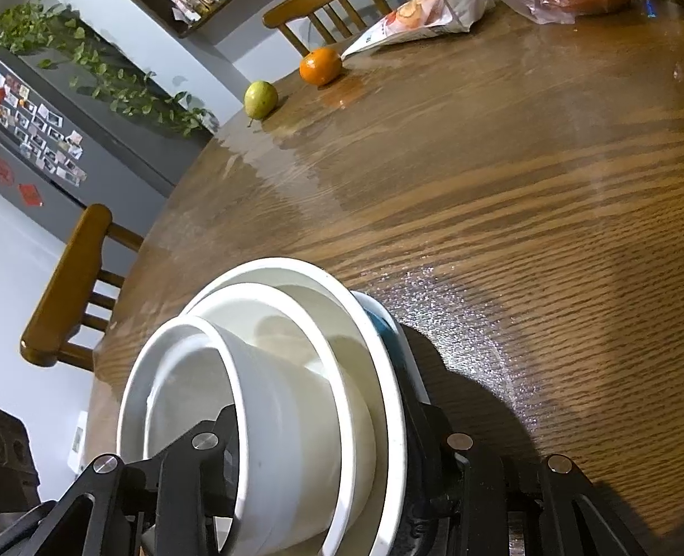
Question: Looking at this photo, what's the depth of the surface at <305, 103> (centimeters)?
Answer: About 44 cm

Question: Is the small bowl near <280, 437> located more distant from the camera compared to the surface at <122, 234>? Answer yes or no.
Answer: No

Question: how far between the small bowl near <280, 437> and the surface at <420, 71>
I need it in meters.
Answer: About 0.36 m

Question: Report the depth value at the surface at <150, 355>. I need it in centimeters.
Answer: About 11 cm

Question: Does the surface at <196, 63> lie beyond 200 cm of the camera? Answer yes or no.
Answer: No

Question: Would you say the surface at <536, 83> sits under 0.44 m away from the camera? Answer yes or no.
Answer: Yes

